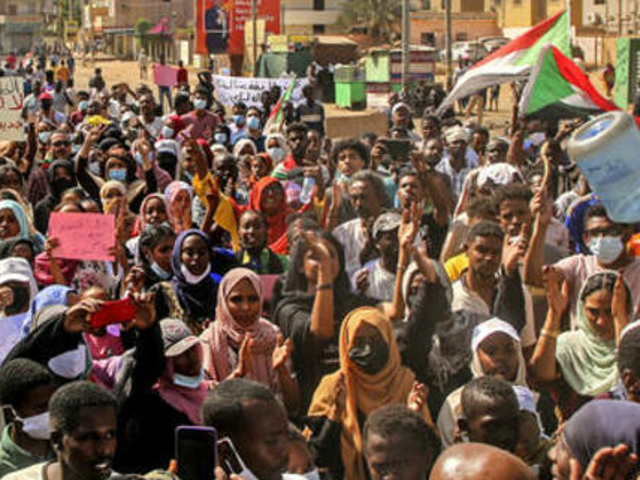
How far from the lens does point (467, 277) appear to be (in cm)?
583

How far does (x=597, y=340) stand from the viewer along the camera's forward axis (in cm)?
515

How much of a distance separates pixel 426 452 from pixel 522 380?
1226mm

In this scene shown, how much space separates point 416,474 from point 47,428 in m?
1.20

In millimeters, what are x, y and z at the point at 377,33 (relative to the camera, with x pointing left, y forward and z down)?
(-3200, 67556, -11643)

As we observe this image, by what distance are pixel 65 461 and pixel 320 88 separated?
2439 cm

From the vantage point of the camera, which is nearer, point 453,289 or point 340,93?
point 453,289

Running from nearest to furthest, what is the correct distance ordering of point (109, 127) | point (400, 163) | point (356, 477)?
point (356, 477)
point (400, 163)
point (109, 127)

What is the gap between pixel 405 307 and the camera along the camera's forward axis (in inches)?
222

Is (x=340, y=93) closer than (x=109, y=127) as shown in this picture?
No

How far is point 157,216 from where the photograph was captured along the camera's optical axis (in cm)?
736

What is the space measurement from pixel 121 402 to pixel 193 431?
3.85ft

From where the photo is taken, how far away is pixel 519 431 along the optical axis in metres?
3.87

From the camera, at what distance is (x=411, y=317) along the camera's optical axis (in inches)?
219

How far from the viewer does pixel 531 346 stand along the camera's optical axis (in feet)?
18.8

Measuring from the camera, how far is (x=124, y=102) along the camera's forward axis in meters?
19.7

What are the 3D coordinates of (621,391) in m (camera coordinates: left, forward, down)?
(-1.14, 4.78, 0.58)

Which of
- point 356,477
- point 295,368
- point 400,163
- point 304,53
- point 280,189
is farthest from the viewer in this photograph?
point 304,53

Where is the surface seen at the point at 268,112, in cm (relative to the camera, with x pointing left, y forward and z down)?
(74, 1692, -181)

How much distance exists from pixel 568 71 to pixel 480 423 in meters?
4.62

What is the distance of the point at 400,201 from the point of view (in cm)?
852

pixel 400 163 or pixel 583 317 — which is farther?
pixel 400 163

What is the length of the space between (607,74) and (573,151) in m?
28.0
